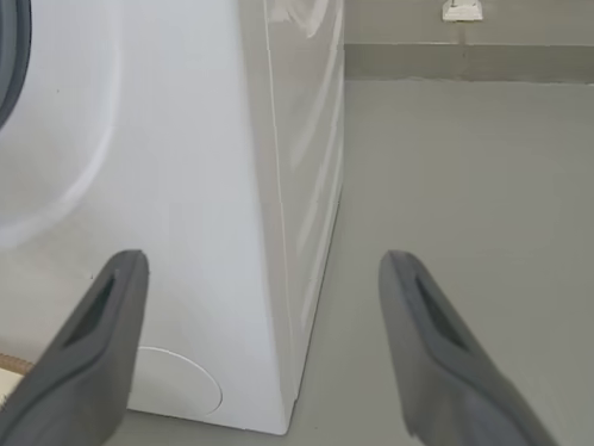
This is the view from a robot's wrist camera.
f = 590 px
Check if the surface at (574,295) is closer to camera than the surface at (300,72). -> No
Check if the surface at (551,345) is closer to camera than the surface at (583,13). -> Yes
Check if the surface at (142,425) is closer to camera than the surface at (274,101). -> No
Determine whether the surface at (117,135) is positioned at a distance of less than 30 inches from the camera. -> Yes
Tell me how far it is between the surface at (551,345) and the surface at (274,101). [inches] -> 15.9 inches
